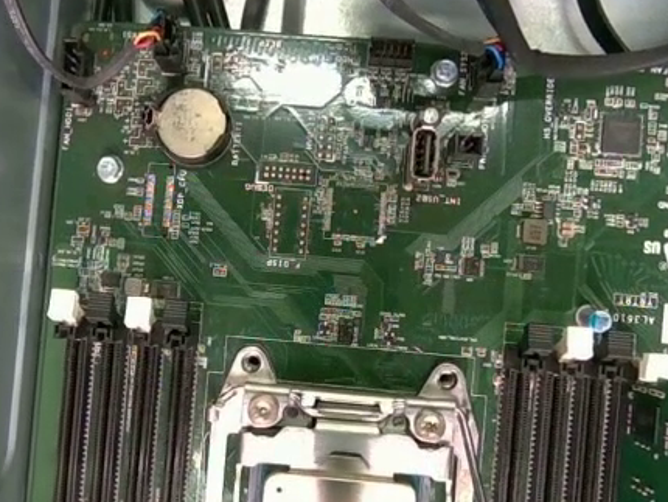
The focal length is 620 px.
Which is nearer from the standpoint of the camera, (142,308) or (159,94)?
(142,308)

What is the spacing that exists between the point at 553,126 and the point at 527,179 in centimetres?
1.7

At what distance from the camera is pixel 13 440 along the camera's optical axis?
0.17 meters

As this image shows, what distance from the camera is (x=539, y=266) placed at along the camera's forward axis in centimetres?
17.8

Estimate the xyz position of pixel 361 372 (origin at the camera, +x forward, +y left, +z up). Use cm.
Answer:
(17.5, -0.8, -3.5)

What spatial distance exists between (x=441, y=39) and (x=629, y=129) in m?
0.06

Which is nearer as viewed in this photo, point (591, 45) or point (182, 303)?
point (182, 303)

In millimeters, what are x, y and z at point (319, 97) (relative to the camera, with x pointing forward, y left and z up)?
(181, 5, 44)

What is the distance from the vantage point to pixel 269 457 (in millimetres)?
166

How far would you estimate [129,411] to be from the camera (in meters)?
0.17

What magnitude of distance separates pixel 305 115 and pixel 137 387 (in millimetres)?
91

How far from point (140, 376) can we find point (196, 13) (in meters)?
0.11

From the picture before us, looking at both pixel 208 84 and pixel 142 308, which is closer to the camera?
pixel 142 308

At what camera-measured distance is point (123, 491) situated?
0.553ft

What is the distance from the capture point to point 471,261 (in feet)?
0.58

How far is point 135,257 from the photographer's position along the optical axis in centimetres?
17.6

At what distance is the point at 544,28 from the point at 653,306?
0.09m

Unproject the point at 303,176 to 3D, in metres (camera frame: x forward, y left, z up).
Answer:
(0.179, 0.009, 0.021)

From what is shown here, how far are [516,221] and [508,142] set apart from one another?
0.90 inches

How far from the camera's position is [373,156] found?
180mm

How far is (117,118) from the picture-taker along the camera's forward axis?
17.9 centimetres
